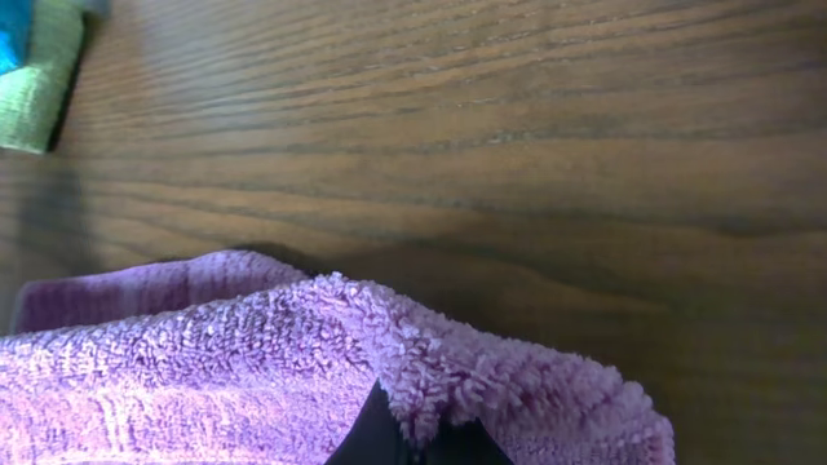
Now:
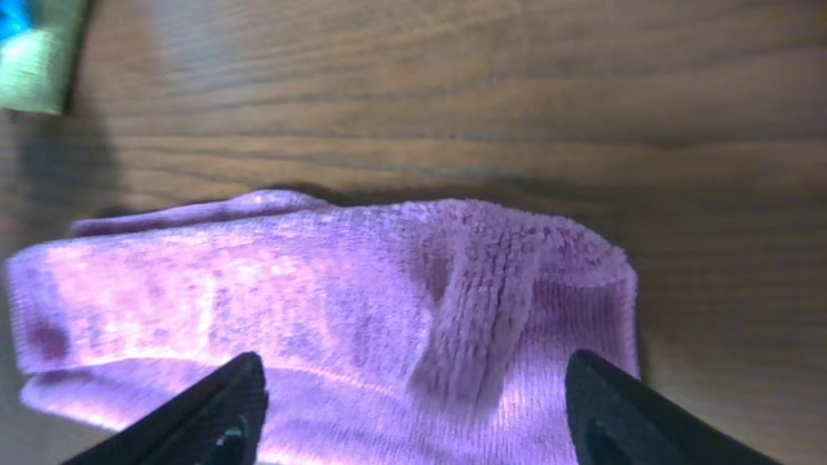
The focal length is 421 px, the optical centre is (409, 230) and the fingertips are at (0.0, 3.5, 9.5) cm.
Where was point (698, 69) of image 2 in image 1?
[766, 134]
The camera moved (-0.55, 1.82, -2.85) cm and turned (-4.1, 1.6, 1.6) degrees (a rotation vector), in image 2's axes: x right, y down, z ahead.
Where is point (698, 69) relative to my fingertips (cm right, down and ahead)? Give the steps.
In image 1: (766, 134)
Lens distortion: small
With the camera's turn undone = (766, 134) rotated by (4.1, -1.6, -1.6) degrees = (750, 95)
Parallax in x = 750 - 698 = 52 px
Pixels from centre = 750 - 409 = 341 px
Depth = (focal length × move right - pixels from centre × move ahead) / parallax = (421 × (-0.55) - 341 × (-2.85)) / 52 = (-231.55 - (-971.85)) / 52 = 740.3 / 52 = 14.2 cm
Right of the camera ≈ 9.9 cm
Down from the camera ≈ -5.5 cm
Offset = (right, down, depth) - fingertips = (9.9, -5.5, 14.2) - (0.0, 3.5, 9.5) = (9.9, -9.0, 4.7) cm
Would closing now pinch that exact spot? no
